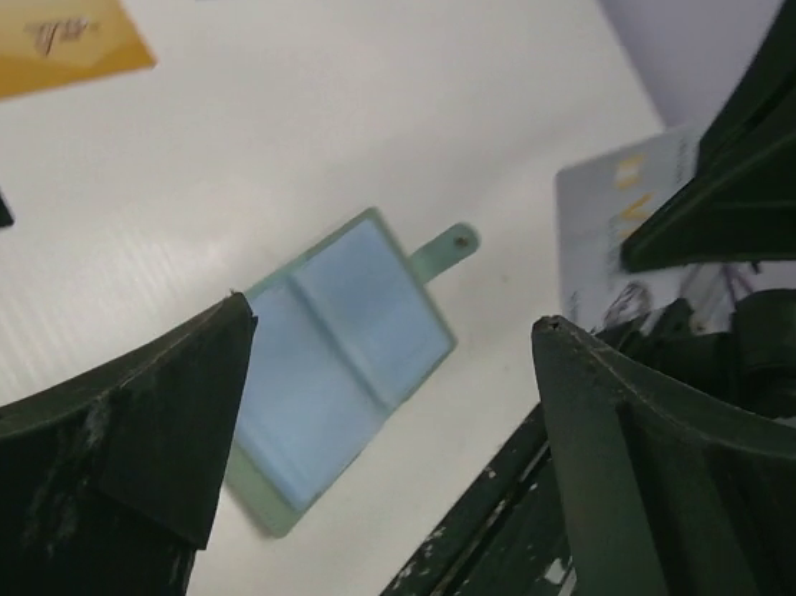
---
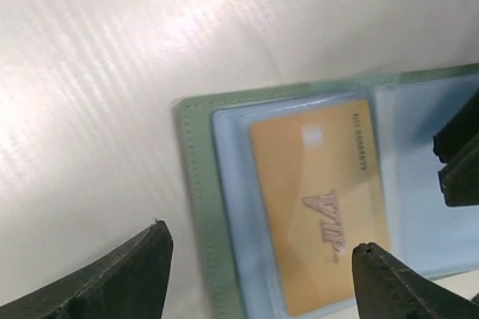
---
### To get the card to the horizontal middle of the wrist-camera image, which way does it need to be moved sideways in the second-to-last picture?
right

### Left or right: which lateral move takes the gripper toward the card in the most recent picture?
right

